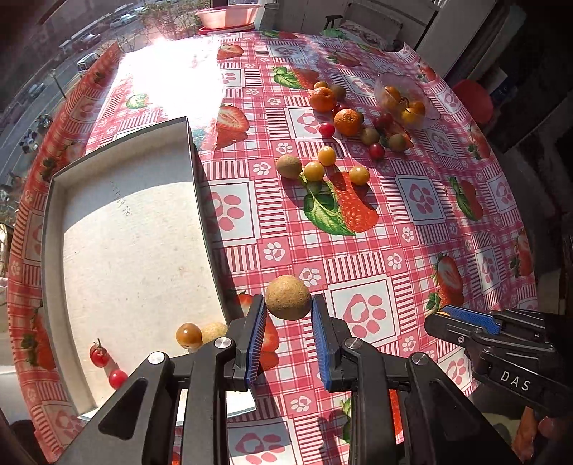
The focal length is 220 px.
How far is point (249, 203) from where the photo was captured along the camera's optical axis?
0.712 feet

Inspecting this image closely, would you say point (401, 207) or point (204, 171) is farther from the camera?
point (401, 207)

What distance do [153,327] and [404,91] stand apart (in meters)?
0.511

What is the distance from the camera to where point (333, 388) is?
0.215 feet

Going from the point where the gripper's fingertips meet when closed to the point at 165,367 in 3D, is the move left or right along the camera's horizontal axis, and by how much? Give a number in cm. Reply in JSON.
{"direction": "left", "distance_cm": 4.3}

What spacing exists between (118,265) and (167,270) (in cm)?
5.8

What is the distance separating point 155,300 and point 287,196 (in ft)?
0.543

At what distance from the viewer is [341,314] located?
0.198m

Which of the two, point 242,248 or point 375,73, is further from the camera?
point 375,73

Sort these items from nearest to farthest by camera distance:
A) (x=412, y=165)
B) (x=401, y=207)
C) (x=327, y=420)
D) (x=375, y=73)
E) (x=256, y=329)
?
(x=256, y=329), (x=327, y=420), (x=401, y=207), (x=412, y=165), (x=375, y=73)

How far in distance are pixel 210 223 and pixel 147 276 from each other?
82 millimetres

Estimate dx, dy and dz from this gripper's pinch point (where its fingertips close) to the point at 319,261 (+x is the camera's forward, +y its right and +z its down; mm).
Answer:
(79, 30, -18)

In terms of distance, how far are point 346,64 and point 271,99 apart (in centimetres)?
23.2

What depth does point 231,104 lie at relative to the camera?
25.4 cm

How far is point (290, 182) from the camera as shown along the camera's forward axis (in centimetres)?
23.0

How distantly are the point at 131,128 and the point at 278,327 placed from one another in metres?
0.325

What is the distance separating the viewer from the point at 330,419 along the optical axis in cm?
16.6

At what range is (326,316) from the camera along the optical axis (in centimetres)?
9.8

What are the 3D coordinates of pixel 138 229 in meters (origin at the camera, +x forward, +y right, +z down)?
(0.185, -0.151, -0.015)

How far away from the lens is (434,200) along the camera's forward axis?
0.260 m

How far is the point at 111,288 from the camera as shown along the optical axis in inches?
6.47

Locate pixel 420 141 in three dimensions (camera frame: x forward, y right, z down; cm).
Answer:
(29.6, 22.2, -17.3)

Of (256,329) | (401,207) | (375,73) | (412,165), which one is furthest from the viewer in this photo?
(375,73)

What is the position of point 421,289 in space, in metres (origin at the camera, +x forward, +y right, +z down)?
(0.218, 0.152, 0.053)

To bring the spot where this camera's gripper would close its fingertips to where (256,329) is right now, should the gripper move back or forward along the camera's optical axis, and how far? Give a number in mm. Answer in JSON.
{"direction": "back", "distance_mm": 41}

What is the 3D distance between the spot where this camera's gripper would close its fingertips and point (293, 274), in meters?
0.073

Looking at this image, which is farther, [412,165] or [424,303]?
[412,165]
